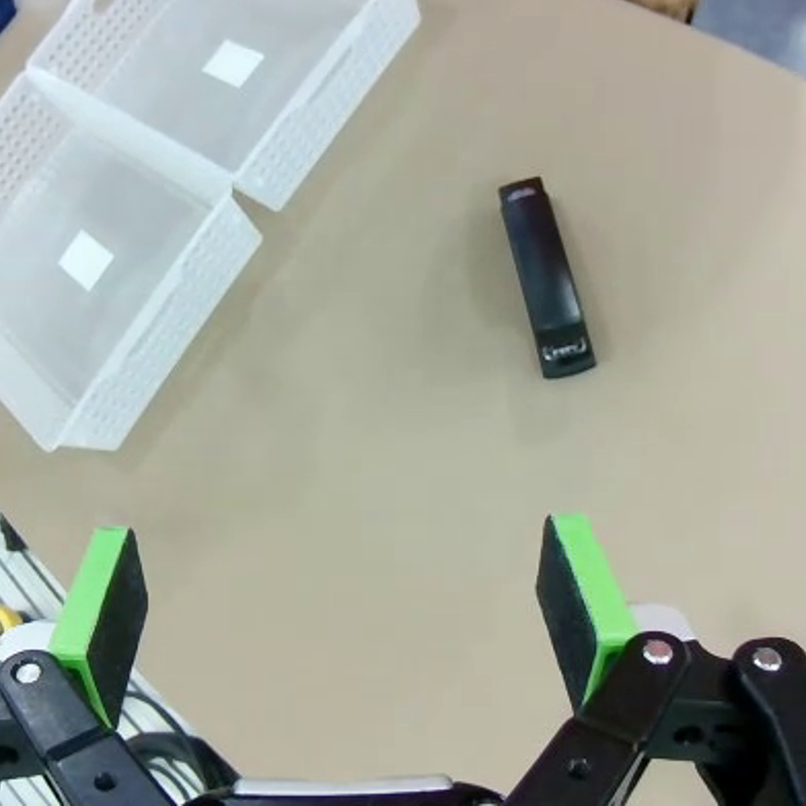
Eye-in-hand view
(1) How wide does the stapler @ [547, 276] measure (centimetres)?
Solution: Best guess: 3.0 centimetres.
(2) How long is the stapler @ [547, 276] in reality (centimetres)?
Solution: Around 11.9 centimetres, longest side.
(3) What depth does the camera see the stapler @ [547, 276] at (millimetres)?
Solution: 411 millimetres.
